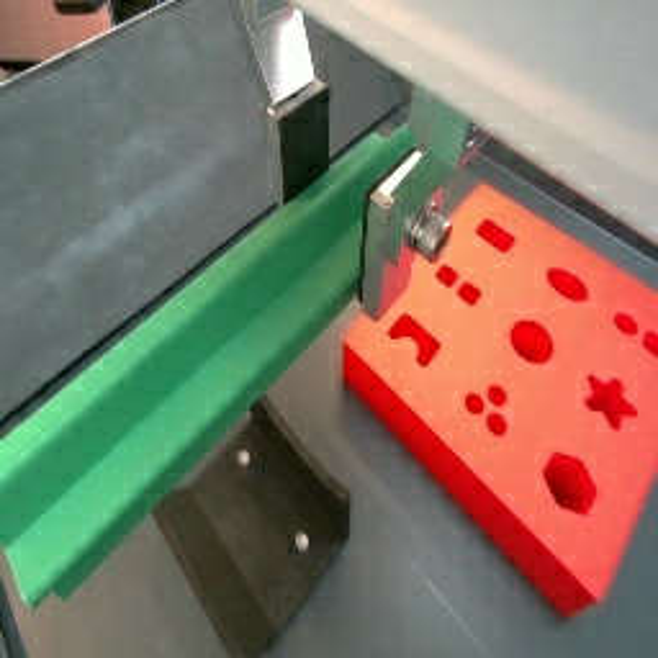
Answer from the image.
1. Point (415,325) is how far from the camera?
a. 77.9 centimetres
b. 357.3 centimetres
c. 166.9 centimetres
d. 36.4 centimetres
d
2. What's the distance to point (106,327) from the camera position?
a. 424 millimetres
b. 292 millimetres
a
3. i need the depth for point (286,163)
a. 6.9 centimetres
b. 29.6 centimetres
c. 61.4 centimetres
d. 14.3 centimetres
d
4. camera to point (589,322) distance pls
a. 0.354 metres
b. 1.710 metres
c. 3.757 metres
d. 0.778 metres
a
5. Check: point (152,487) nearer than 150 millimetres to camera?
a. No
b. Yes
b
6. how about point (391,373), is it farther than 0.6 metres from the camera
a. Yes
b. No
b
